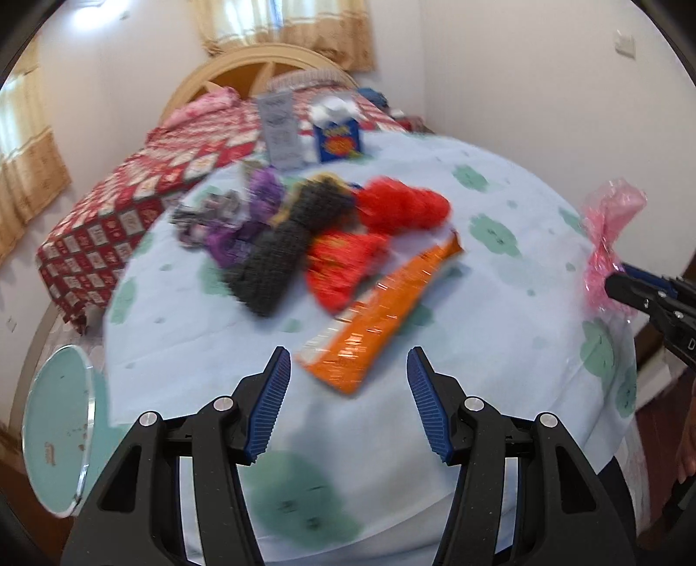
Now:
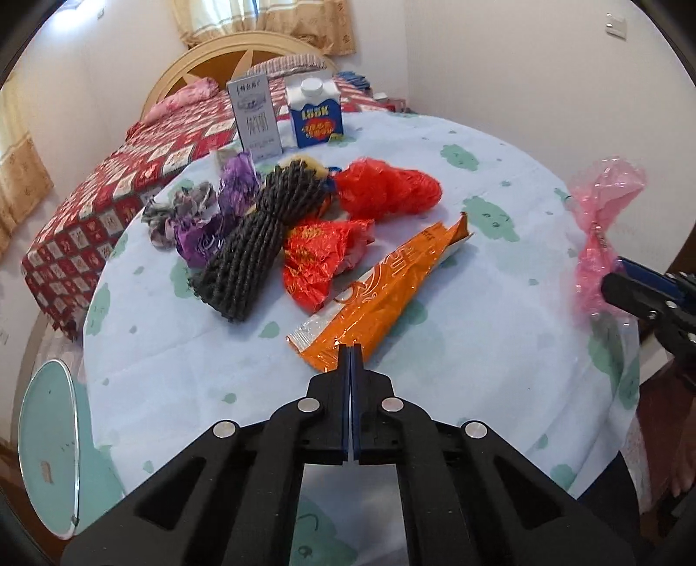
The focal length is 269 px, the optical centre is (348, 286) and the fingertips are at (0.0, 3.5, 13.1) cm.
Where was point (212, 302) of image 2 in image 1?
[243, 298]
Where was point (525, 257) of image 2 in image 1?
[526, 270]
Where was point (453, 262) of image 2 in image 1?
[458, 273]
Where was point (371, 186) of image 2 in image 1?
[388, 203]
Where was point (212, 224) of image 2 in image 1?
[242, 229]
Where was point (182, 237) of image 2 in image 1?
[212, 240]
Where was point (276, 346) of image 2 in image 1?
[299, 340]
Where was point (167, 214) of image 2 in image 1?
[194, 218]
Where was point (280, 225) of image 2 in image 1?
[307, 234]
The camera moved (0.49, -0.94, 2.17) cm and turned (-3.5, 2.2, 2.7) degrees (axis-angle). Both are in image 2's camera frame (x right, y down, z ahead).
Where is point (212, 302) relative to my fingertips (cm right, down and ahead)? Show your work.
Same point in image 1: (243, 298)
Lens distortion: too large to triangulate
Depth ≈ 15.0 cm
Right of the camera ≈ -8.3 cm
Down from the camera ≈ 1.0 cm
Offset = (right, down, depth) - fingertips = (-8.3, 1.0, 15.0) - (0.0, 3.5, 13.1) = (-8.3, -2.5, 1.9) cm
Between the fingers? no
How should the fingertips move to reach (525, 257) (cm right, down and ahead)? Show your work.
Same point in image 1: (526, 270)
Lens distortion: too large to triangulate
Depth ≈ 17.9 cm
Right of the camera ≈ 14.1 cm
Down from the camera ≈ -2.3 cm
Offset = (right, down, depth) - fingertips = (14.1, -2.3, 17.9) - (0.0, 3.5, 13.1) = (14.1, -5.8, 4.8) cm
Between the fingers? no
